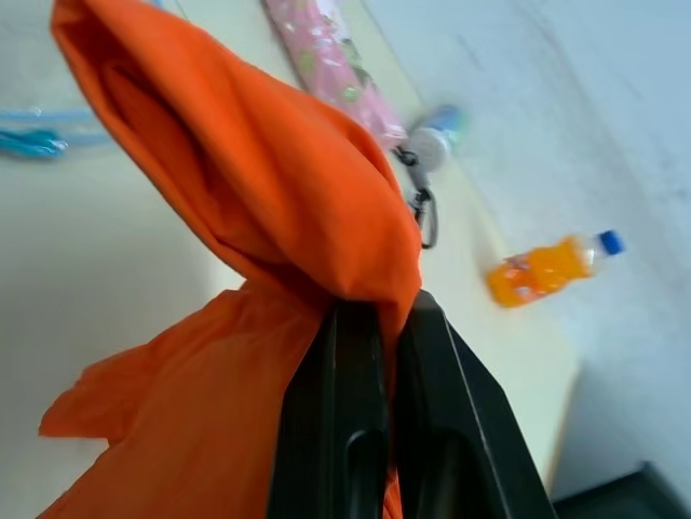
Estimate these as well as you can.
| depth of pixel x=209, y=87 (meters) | 0.071 |
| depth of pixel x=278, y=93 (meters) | 0.075 |
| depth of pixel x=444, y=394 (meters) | 0.062 |
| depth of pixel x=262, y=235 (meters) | 0.076 |
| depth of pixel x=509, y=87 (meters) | 0.640 |
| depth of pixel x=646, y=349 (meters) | 0.680 |
